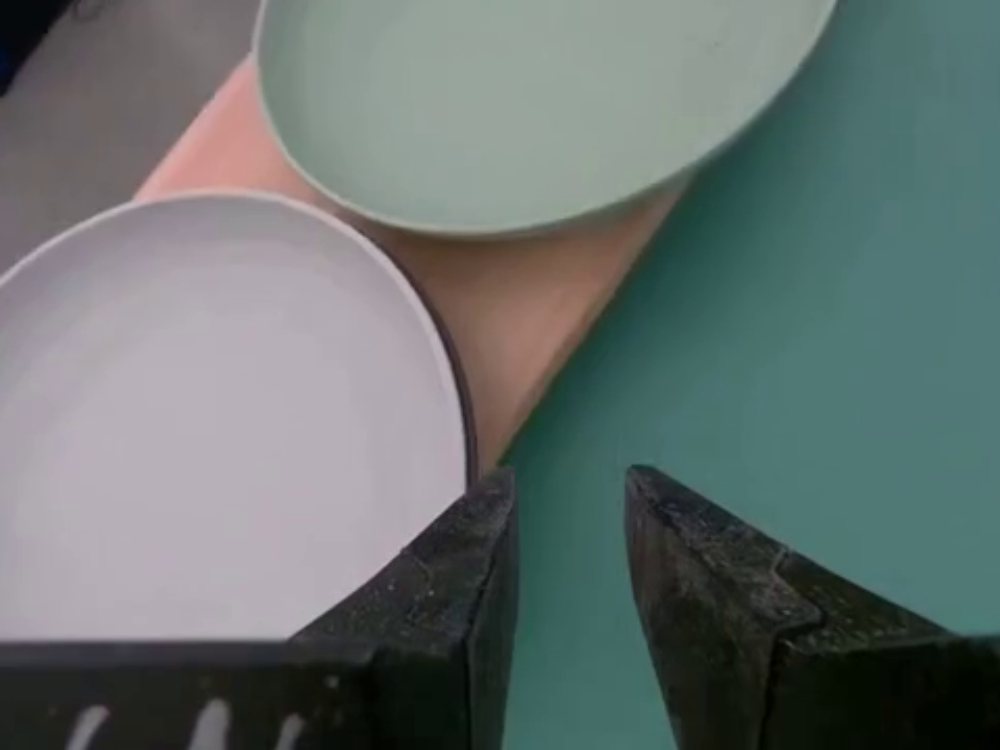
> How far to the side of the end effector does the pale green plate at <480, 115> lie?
26 mm left
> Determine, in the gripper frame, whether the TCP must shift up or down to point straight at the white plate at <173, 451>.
down
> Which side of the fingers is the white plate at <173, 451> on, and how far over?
134 mm left
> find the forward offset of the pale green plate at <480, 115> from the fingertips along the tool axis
174 mm
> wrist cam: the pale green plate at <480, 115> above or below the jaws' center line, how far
63 mm up
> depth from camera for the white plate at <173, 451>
238 mm
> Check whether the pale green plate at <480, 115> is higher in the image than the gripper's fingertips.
yes
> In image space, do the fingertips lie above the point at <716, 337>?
no
